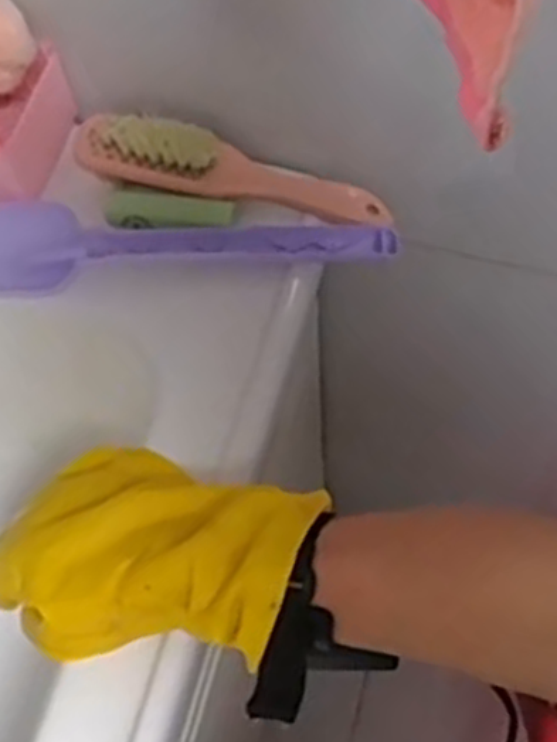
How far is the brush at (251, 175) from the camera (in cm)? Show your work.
Edges: (72, 144), (382, 203)
Physical span across the line of sight ≈ 18.5 cm
Apparent span = √((382 − 72)² + (203 − 144)²) = 316 px
Focal length ≈ 950 px
Distance from the camera = focal length × physical span / apparent span = 950 × 18.5 / 316 = 55.6 cm
